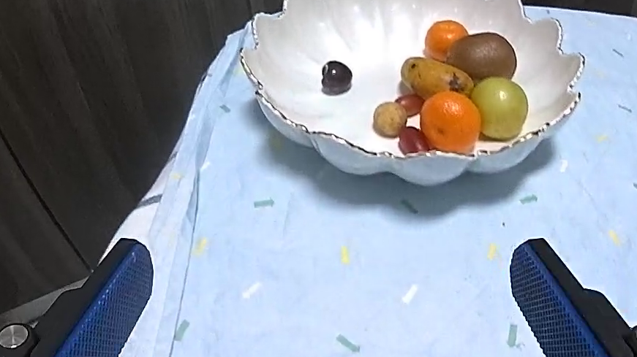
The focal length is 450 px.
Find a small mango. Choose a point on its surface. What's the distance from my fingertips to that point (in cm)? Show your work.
Where the fingertips would meet: at (330, 232), depth ~ 13.1 cm
Small mango: at (428, 76), depth ~ 35.4 cm
Forward = object depth - fingertip depth = 35.4 - 13.1 = 22.3 cm
Right of the fingertips ~ 7.8 cm
Down from the fingertips ~ -6.6 cm
Straight-line distance = sqrt(forward**2 + right**2 + down**2) = sqrt(22.3**2 + 7.8**2 + (-6.6)**2) = 24.5 cm
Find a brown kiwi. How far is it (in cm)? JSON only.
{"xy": [484, 56], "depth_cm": 36.8}
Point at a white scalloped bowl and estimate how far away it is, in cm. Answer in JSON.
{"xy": [371, 26], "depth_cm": 46.4}
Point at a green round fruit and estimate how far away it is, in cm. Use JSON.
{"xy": [501, 98], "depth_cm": 32.4}
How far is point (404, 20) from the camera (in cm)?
46.6
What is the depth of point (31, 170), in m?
0.540
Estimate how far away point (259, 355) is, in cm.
22.3
